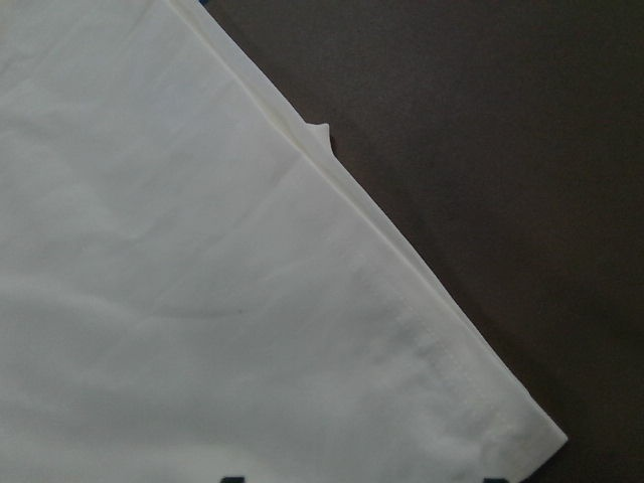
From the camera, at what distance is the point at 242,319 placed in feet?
0.711

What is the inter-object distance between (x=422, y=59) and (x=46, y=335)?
0.243 metres

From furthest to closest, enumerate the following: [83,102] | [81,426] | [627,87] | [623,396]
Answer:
[83,102], [81,426], [627,87], [623,396]

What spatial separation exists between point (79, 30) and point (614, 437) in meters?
0.375

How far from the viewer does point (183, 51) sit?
27.6 centimetres

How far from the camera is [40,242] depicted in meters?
0.272

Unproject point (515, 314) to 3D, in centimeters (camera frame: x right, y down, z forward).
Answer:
(7.5, 2.9, 18.1)

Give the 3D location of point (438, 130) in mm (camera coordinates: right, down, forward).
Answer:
(53, -50, 214)

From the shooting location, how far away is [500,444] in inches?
6.69

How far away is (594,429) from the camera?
0.162 m

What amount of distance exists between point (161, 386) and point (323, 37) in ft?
0.646

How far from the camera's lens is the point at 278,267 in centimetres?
21.7

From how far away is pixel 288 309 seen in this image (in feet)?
0.690

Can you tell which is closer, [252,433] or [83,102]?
[252,433]

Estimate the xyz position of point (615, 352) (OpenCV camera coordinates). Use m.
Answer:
(0.105, 0.040, 0.167)

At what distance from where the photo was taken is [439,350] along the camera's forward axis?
0.608 ft

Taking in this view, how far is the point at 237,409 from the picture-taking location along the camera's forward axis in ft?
0.674

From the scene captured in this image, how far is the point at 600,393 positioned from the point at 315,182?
0.143m

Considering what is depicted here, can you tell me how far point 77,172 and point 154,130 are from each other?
0.184ft

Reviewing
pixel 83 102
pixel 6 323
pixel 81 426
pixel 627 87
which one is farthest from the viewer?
pixel 83 102

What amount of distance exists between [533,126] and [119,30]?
260mm

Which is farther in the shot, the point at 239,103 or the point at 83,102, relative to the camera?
the point at 83,102

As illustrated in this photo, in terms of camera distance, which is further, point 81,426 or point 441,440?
point 81,426
